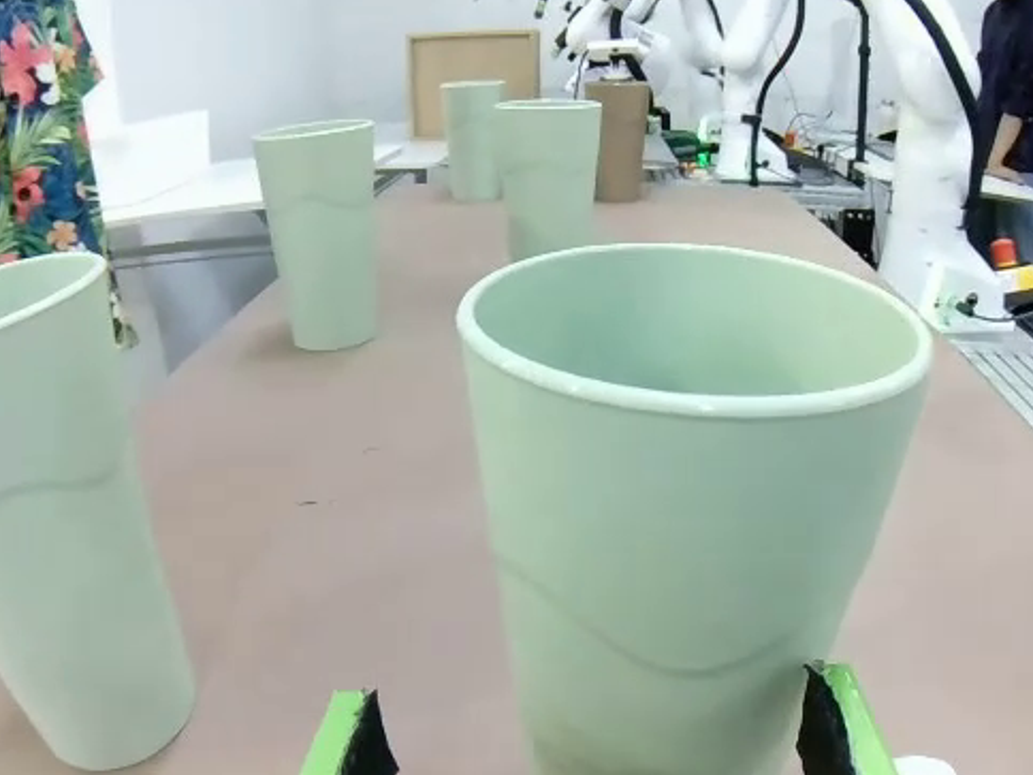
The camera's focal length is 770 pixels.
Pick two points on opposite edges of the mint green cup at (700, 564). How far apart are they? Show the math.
Actual span ≈ 7.4 cm
Edges: (501, 595), (876, 538)
Span in the image = √((876 − 501)² + (595 − 538)²) = 379 px
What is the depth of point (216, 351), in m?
0.57
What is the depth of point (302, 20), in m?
2.96
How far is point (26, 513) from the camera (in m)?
0.18
